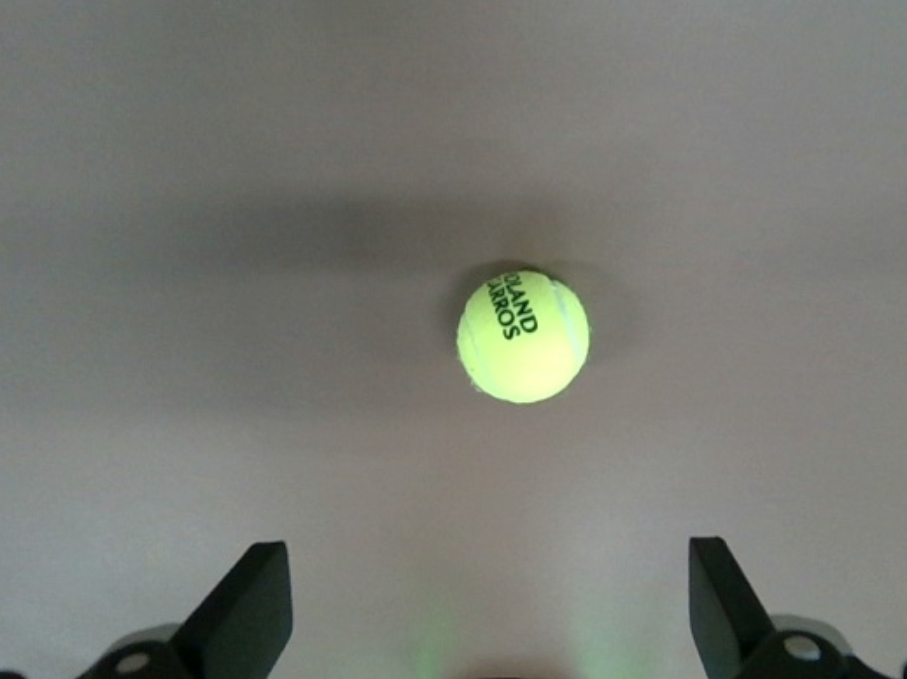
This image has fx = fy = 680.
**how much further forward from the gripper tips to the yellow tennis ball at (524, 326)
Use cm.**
around 15.9 cm

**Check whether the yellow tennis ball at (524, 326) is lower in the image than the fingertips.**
no

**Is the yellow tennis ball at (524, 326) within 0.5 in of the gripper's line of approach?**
no

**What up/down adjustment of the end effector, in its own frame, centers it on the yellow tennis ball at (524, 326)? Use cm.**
up 3.1 cm

